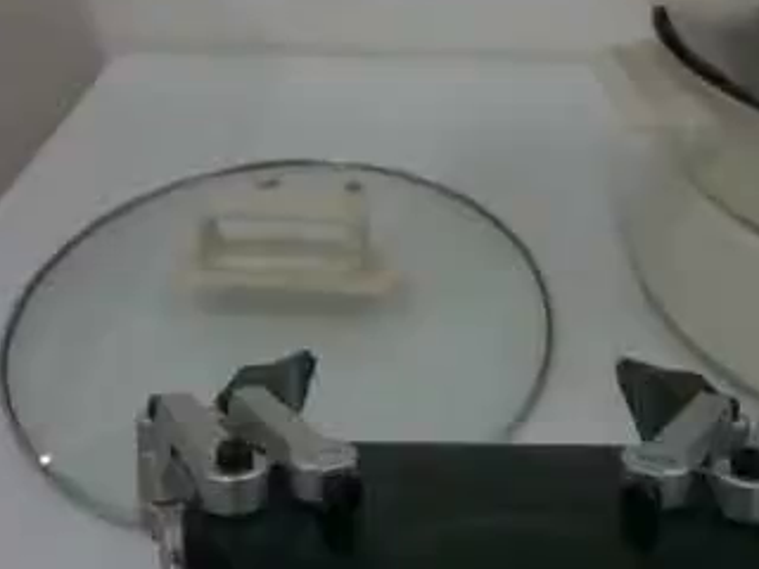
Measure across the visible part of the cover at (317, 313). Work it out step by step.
Actual size ~ 28.9 cm
Opposite edges: (0, 386), (534, 265)
Apparent size = sqrt((534 - 0)**2 + (386 - 265)**2) = 548 px
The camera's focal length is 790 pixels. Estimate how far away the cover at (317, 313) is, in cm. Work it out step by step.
Depth = focal length * actual size / apparent size = 790 * 28.9 / 548 = 41.7 cm
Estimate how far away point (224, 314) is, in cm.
42.3
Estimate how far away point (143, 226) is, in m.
0.48
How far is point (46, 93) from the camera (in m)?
0.75
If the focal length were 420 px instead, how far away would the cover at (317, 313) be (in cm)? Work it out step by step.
Depth = focal length * actual size / apparent size = 420 * 28.9 / 548 = 22.1 cm
